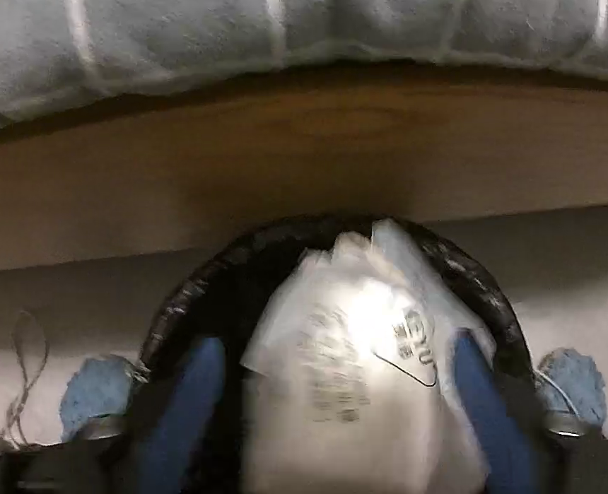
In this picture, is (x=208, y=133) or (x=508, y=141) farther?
(x=508, y=141)

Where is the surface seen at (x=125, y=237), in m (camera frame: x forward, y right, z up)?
(0.274, -0.120, 0.006)

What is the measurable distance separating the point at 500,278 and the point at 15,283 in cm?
70.6

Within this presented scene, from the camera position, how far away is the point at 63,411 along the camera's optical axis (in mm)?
471

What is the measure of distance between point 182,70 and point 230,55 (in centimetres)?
1.4

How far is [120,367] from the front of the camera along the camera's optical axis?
50.8cm

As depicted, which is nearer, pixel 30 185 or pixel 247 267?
pixel 30 185

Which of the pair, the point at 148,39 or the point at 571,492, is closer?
the point at 571,492

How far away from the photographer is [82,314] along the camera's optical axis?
538mm

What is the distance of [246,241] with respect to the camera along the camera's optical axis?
27.6 cm

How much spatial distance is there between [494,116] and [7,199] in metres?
0.243

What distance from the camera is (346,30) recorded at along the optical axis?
102 mm

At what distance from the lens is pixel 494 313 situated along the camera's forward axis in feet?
0.913

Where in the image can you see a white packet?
(357,374)

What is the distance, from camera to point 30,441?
1.598ft

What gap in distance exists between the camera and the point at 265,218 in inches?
10.87

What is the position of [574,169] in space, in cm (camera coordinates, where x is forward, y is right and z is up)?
(24.0, 17.5, 5.0)

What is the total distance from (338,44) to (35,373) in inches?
24.06
